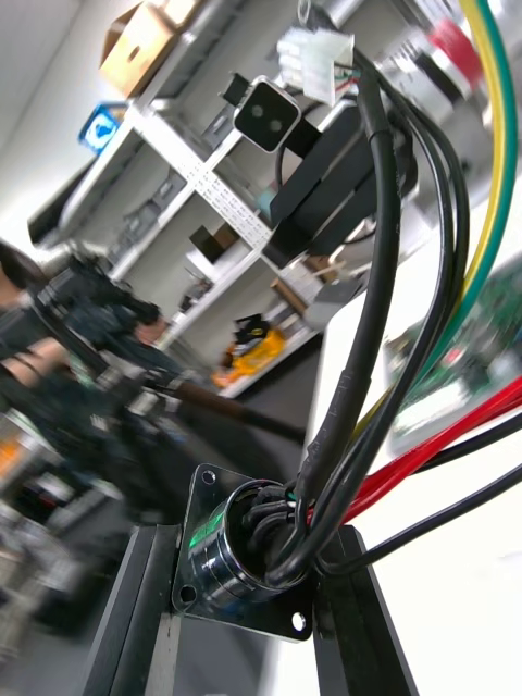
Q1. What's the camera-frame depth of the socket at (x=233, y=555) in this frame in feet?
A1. 0.3

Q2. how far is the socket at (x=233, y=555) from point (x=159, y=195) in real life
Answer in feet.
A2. 9.2

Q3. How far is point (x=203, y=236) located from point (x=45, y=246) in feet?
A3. 3.3

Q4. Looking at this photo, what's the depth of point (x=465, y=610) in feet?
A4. 1.2

